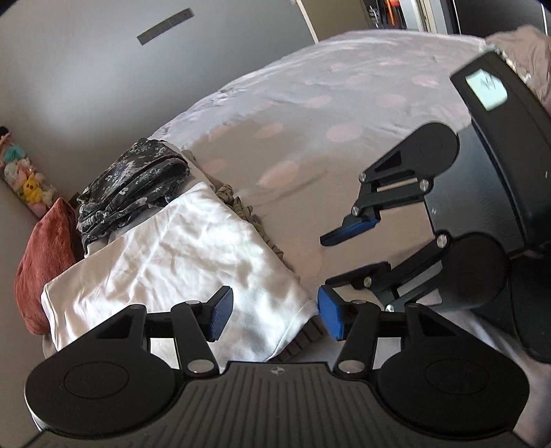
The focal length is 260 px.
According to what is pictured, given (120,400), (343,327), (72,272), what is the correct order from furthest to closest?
(72,272) → (343,327) → (120,400)

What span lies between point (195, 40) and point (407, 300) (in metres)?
2.015

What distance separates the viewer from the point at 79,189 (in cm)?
157.4

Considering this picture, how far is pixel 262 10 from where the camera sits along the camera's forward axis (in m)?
1.420

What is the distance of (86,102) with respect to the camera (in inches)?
50.56

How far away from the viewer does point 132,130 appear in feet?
5.172

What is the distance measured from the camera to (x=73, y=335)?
0.766 ft

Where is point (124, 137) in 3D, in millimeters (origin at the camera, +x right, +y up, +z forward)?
(-1130, 682, 1570)

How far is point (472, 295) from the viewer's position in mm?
106

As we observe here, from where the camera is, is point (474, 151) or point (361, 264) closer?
point (474, 151)

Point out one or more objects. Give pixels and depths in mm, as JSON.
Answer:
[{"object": "bed", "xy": [344, 114], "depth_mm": 481}]

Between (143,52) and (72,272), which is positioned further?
(143,52)

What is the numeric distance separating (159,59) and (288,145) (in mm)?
1631

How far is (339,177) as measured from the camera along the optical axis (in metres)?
0.367

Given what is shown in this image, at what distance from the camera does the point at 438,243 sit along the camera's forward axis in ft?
0.419

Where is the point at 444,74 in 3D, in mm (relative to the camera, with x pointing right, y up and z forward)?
(428, 393, 455)

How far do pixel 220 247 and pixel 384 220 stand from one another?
192mm

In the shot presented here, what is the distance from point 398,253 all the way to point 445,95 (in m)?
0.414
